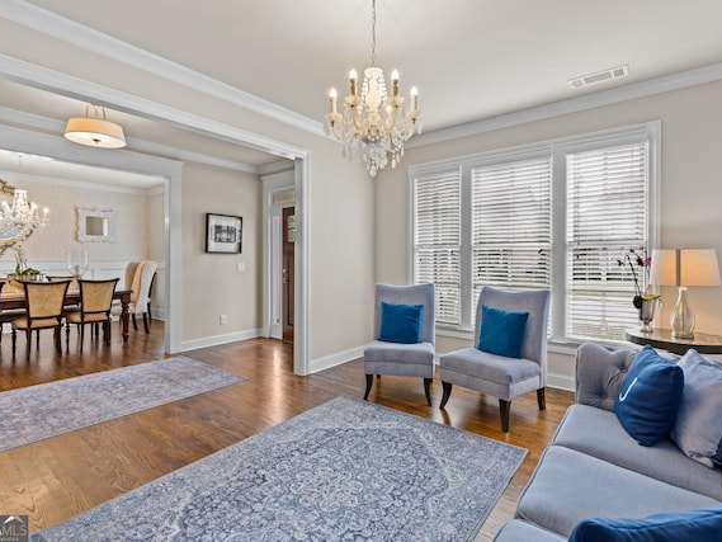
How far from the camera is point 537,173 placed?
13.2 ft

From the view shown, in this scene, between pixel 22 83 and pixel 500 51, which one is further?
pixel 500 51

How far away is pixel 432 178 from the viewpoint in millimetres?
4772

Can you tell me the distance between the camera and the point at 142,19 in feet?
8.01

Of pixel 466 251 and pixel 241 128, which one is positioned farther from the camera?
pixel 466 251

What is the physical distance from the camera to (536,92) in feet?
11.8

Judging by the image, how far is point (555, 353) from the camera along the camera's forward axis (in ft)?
13.0

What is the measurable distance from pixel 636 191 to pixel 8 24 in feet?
15.8

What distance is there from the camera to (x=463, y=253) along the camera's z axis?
4544 millimetres

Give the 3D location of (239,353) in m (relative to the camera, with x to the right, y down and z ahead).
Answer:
(-1.68, 1.13, 5.21)

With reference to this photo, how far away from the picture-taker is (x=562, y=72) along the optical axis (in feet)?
10.6

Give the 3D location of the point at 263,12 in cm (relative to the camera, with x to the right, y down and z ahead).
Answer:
(-61, -162, 238)

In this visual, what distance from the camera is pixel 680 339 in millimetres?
2821

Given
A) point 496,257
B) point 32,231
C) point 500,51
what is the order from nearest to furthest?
point 500,51
point 496,257
point 32,231

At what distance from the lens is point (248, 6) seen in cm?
233

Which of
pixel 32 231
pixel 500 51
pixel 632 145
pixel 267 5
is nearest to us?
pixel 267 5

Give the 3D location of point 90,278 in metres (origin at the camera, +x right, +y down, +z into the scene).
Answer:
(-5.52, 0.15, 7.67)

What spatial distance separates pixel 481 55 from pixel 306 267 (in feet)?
8.47

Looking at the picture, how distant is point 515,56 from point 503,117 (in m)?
1.27

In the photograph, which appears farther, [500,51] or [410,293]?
[410,293]

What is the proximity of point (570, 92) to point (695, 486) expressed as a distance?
335 cm

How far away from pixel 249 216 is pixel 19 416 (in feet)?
12.9

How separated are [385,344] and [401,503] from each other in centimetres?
174
